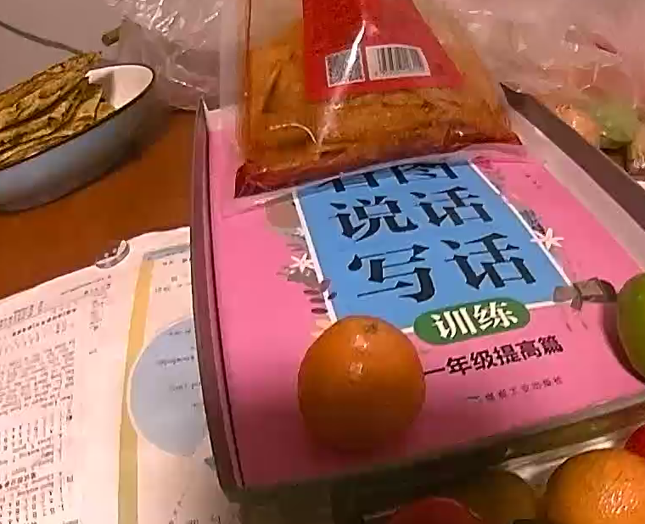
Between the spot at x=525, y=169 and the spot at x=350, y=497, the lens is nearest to the spot at x=350, y=497.
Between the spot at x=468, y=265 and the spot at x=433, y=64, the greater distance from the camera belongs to the spot at x=433, y=64.
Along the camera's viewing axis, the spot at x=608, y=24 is 0.293 metres out.
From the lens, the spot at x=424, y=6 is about 0.322 metres away.
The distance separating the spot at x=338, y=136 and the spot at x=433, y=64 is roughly 0.074 metres.
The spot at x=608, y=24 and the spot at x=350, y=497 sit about 0.333 metres from each other.
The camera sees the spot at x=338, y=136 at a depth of 0.295 metres.
